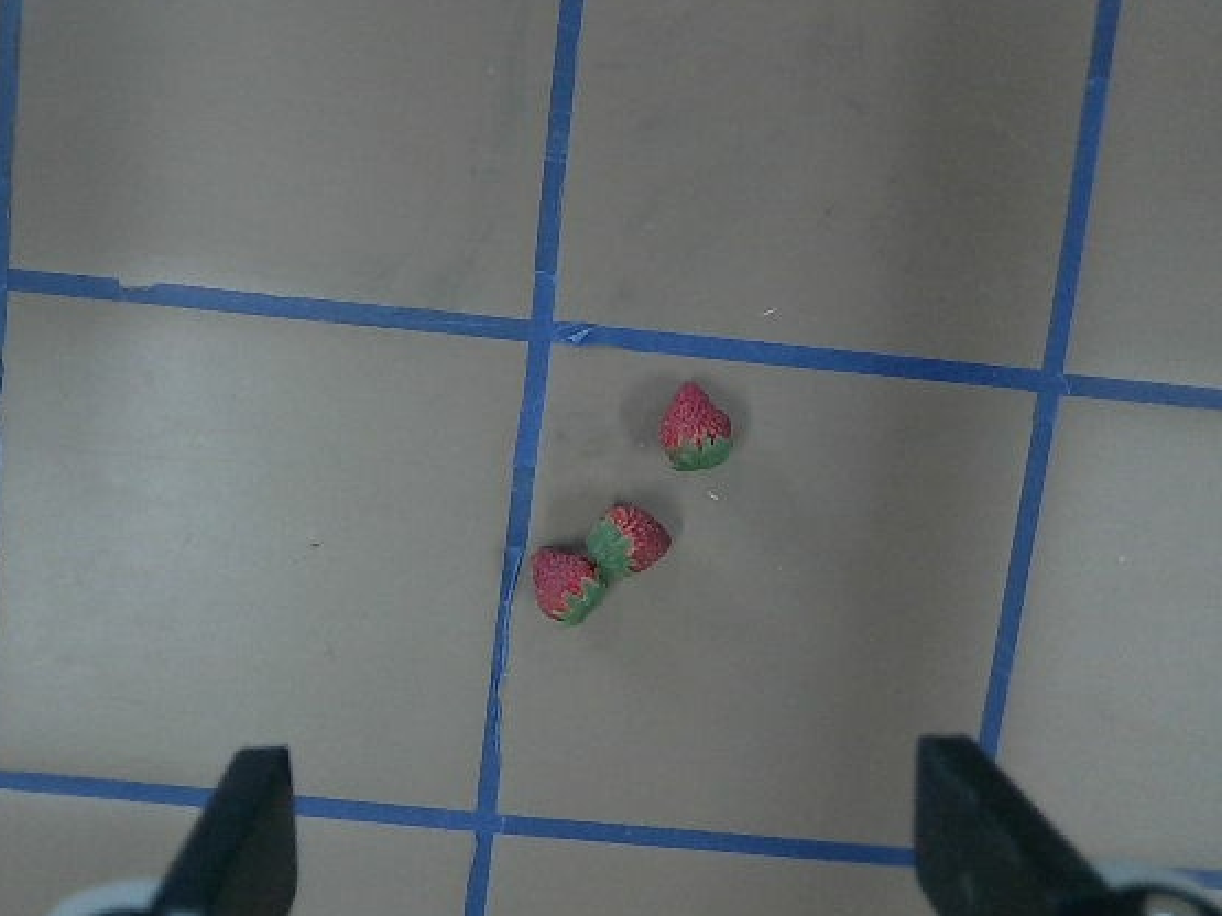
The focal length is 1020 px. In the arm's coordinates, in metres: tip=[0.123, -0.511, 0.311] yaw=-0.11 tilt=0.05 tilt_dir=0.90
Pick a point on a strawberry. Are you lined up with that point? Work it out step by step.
Strawberry: at (696, 428)
Spot straight below the gripper: (536, 481)
Error right in the picture ~ 0.069 m
Error up in the picture ~ 0.026 m
Picture right, in the arm's axes = (cos(yaw), sin(yaw)) = (cos(-0.11), sin(-0.11)) = (0.994, -0.110)
Picture up, in the arm's axes = (-sin(yaw), cos(yaw)) = (0.110, 0.994)
Move = error right * picture right + error up * picture up = 0.069 * (0.994, -0.110) + 0.026 * (0.110, 0.994) = (0.071, 0.018) m
Target = tip + move = (0.123, -0.511) + (0.071, 0.018) = (0.194, -0.493) m
Length of the move = sqrt(0.071**2 + 0.018**2) = 0.073 m
Lined up (within 0.02 m)? 0.073 >= 0.02, so no
